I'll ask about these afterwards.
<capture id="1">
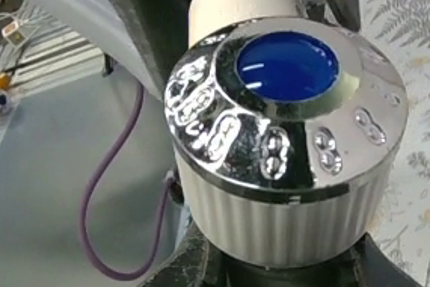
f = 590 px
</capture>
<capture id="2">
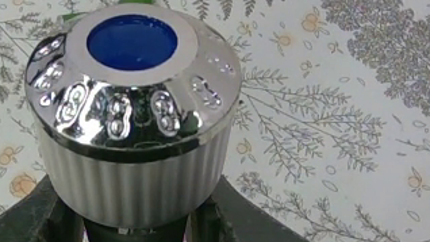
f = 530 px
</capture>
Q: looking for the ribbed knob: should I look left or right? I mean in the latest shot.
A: left
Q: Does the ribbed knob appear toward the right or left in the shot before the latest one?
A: right
